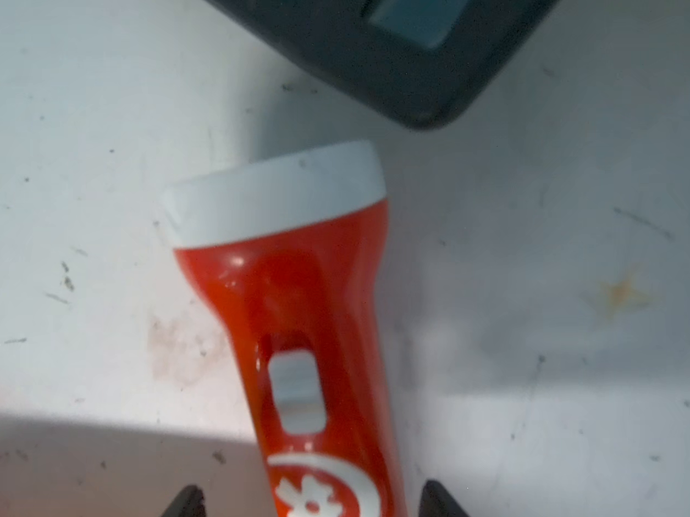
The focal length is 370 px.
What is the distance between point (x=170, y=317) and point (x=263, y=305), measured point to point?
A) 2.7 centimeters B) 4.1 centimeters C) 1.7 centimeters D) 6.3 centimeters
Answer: D
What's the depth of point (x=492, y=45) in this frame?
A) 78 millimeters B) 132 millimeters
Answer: A
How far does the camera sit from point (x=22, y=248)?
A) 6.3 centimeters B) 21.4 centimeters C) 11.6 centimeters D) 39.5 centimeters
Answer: C
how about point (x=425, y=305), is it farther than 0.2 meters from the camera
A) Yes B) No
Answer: B
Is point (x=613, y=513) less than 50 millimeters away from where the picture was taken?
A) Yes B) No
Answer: B
